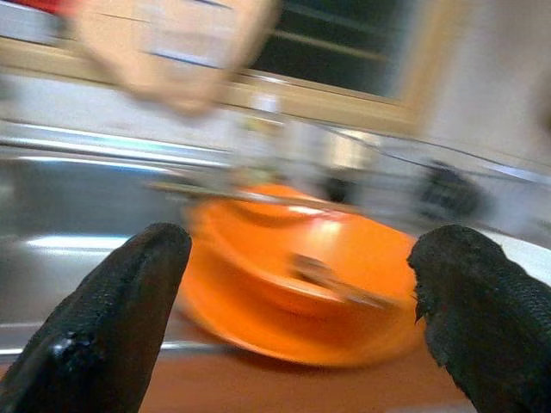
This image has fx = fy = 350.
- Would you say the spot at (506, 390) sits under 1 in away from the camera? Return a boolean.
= false
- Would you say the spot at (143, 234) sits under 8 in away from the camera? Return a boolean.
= true
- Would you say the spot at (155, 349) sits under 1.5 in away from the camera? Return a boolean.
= false
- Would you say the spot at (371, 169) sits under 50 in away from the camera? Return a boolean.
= true
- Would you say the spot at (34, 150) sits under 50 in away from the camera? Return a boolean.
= true
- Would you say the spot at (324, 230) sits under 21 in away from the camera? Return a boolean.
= true
